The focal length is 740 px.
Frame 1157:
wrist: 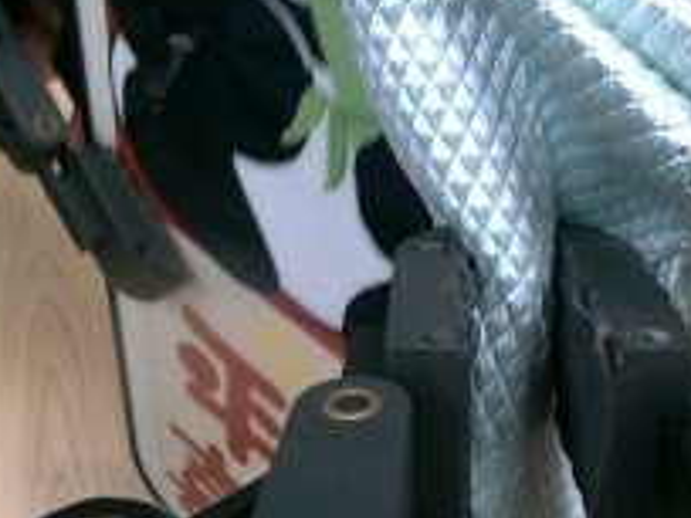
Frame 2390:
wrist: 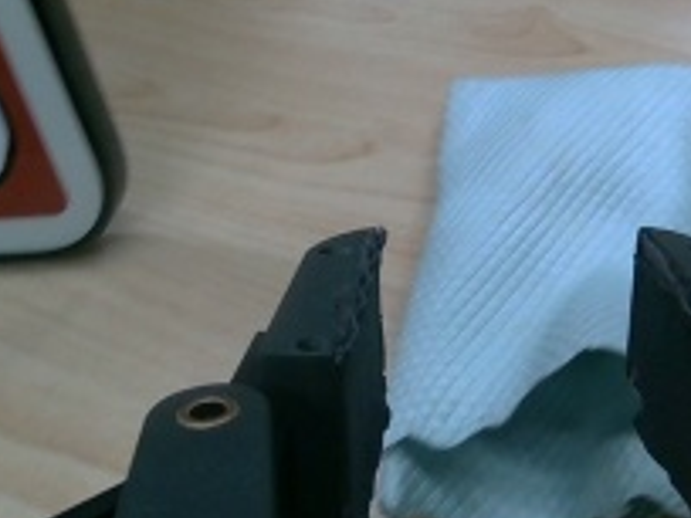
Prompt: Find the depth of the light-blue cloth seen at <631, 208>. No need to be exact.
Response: 16 centimeters.

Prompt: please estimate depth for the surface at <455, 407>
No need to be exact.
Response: 15 centimeters.

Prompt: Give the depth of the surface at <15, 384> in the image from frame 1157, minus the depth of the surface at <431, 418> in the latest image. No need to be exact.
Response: 19 centimeters.

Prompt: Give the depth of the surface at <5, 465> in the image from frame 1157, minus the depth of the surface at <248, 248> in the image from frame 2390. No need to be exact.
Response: 11 centimeters.

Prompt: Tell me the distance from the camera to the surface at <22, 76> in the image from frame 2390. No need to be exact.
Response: 18 centimeters.

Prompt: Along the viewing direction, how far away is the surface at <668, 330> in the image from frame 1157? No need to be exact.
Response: 7 centimeters.

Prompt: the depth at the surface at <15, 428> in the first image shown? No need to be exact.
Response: 33 centimeters.

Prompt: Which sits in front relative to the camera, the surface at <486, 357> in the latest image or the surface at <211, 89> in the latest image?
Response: The surface at <486, 357> in the latest image.

